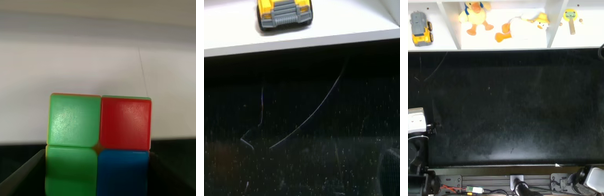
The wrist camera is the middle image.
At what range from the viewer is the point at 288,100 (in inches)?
13.58

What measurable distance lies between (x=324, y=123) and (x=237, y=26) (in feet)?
0.553

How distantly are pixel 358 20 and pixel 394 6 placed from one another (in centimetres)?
3.8

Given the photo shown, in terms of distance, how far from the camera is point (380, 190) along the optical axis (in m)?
0.244

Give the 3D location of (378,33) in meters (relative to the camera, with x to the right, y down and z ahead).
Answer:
(0.078, -0.069, 0.285)

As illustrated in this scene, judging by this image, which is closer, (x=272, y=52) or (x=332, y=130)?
(x=332, y=130)

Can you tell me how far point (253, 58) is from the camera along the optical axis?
430 millimetres

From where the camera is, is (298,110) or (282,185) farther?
(298,110)

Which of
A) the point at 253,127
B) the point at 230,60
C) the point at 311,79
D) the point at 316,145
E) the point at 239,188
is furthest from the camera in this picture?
the point at 230,60

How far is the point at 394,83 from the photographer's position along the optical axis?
35.6 centimetres

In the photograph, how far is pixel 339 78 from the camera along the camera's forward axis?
1.226 ft

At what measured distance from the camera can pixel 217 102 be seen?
0.352 m

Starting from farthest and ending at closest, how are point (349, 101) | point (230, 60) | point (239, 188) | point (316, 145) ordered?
point (230, 60) > point (349, 101) > point (316, 145) > point (239, 188)

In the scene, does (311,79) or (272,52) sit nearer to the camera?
(311,79)

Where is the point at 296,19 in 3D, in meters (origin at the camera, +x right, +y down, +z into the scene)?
(-0.006, -0.087, 0.281)

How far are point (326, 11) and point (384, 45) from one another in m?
0.134

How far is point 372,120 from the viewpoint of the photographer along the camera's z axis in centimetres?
30.9

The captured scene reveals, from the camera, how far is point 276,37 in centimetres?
29.3

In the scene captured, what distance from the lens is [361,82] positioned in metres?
0.364

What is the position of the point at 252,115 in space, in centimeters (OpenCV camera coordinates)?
(-6.4, 2.3, 32.7)

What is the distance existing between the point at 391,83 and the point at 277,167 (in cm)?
19.0

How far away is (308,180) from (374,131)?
0.308ft

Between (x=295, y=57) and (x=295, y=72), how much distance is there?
1.65 inches
